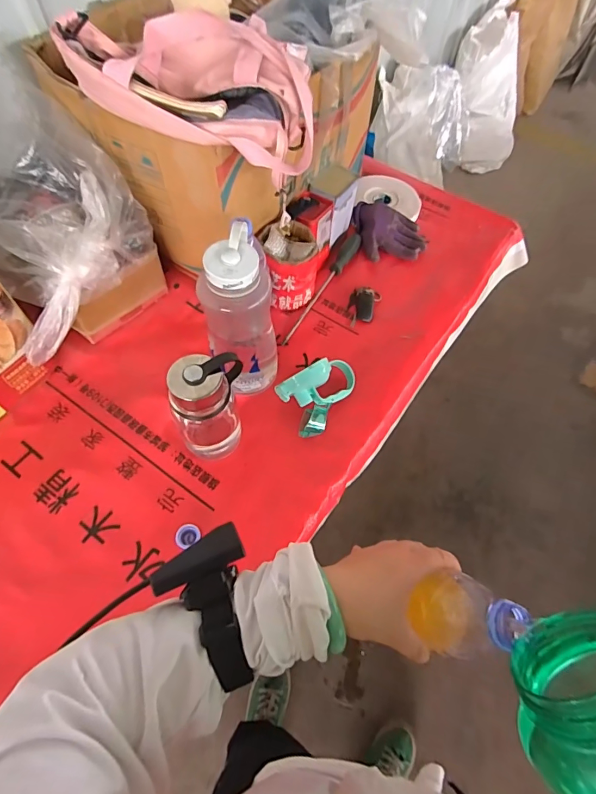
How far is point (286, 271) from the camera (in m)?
0.70
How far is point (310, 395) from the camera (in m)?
0.61
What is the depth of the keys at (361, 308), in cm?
78.0
